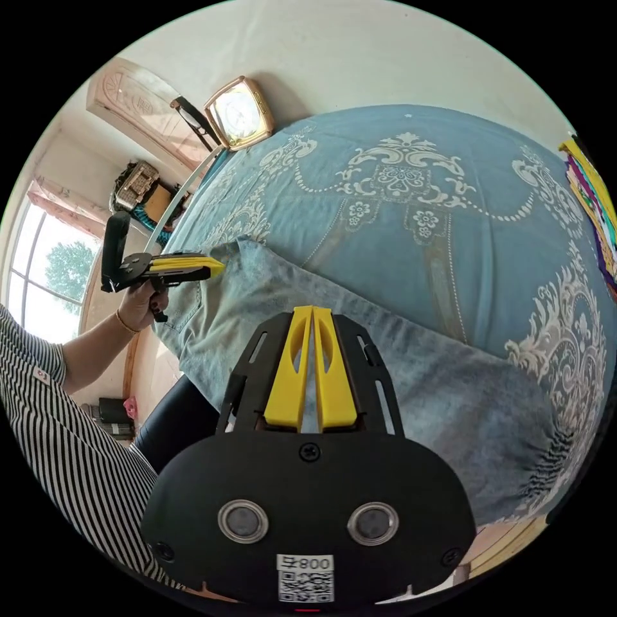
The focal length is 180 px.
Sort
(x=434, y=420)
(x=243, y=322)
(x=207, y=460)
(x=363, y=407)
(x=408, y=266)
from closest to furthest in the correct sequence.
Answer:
(x=207, y=460) < (x=363, y=407) < (x=434, y=420) < (x=408, y=266) < (x=243, y=322)

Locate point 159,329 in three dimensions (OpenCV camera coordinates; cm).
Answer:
(-45.3, 4.9, 42.8)

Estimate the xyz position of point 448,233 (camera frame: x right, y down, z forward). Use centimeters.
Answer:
(20.9, -12.0, 20.9)

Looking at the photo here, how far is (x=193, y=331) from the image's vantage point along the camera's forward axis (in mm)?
372

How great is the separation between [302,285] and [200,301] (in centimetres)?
28.5

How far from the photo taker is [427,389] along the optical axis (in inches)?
6.89

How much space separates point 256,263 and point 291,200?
0.619 ft

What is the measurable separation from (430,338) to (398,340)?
43mm

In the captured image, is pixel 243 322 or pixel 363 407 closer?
pixel 363 407

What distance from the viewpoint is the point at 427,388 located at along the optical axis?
17.6cm

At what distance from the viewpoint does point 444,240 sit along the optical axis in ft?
0.689

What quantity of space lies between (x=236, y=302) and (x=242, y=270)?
0.067m

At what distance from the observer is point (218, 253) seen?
14.98 inches

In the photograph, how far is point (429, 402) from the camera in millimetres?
169

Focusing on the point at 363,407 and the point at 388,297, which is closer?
the point at 363,407

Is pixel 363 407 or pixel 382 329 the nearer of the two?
pixel 363 407

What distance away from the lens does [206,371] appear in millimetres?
316

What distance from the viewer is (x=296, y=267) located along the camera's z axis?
283 mm

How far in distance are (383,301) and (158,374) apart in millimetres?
2432

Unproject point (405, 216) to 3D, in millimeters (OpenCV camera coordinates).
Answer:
(156, -159, 247)

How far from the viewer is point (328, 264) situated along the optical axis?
28.6cm

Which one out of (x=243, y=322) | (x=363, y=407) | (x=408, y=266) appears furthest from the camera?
(x=243, y=322)

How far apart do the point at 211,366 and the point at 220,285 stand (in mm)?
175
